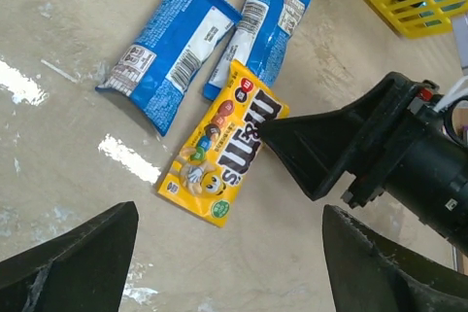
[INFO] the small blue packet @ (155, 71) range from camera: 27.2 centimeters
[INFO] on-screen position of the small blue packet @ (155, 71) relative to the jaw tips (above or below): Above
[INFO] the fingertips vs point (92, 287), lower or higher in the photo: Higher
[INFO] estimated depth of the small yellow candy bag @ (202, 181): 29.7 centimeters
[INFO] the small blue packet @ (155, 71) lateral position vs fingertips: Left by 5.8 centimeters
